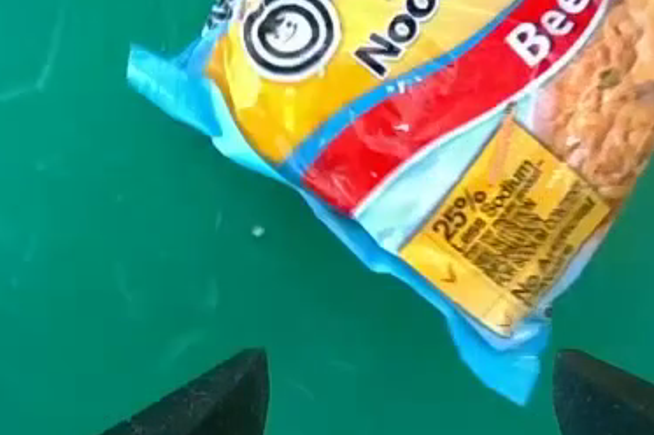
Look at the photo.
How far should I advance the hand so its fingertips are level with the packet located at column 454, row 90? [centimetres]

2.7 cm.

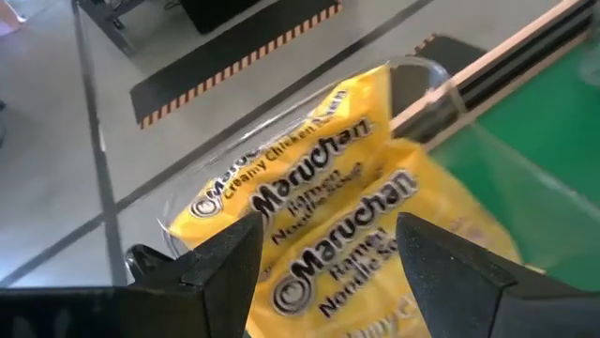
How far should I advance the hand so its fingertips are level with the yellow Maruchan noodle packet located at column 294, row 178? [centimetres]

5.4 cm.

